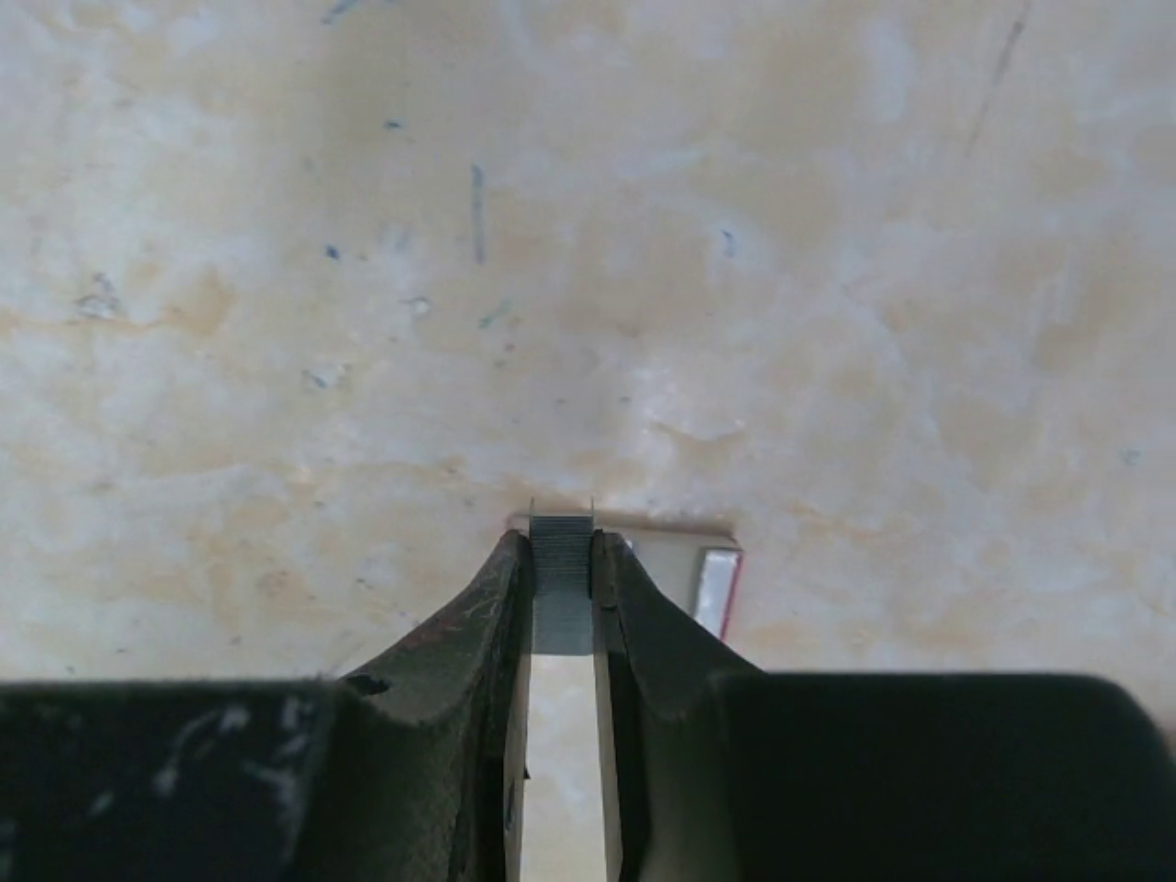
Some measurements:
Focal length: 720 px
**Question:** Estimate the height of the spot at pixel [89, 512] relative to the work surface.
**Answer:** 0.0cm

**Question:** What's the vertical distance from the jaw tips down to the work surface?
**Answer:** 5.8cm

